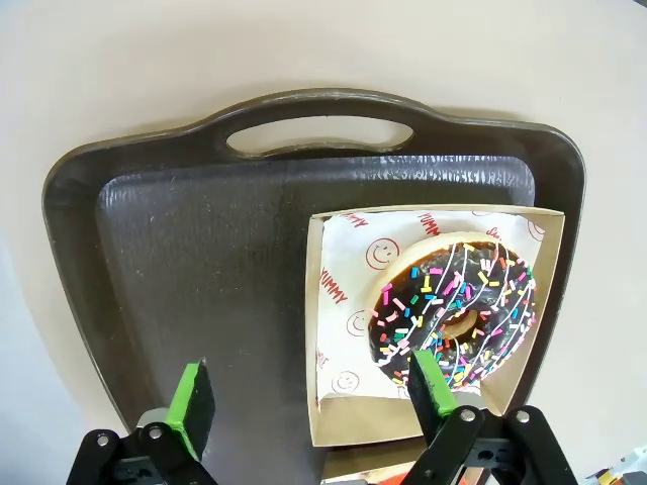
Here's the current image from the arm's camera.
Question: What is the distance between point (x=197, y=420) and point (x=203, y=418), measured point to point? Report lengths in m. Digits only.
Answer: 0.006

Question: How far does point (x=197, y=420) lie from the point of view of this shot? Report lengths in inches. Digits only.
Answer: 4.0

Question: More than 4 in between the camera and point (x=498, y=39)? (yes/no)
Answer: Yes

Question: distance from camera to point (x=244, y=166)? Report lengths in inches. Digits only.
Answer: 6.8

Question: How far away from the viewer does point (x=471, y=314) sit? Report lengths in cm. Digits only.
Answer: 17.0

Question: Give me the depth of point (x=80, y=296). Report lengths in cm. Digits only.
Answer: 17.1

